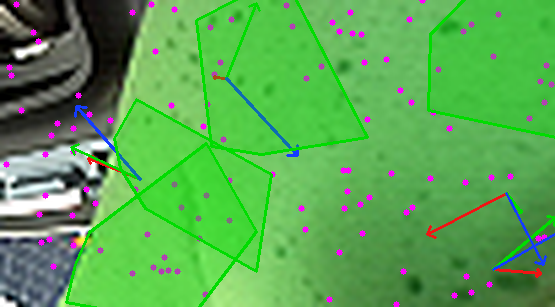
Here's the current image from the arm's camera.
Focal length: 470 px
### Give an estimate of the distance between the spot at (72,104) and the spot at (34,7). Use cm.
About 10.4 centimeters.

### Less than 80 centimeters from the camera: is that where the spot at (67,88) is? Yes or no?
Yes.

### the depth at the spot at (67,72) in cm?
That's 41.6 centimeters.

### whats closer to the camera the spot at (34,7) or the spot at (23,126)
The spot at (34,7) is closer to the camera.

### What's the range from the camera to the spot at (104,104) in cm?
Its depth is about 41.2 centimeters.

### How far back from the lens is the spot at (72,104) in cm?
The camera is 41.6 centimeters from the spot at (72,104).

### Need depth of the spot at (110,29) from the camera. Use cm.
About 38.5 centimeters.

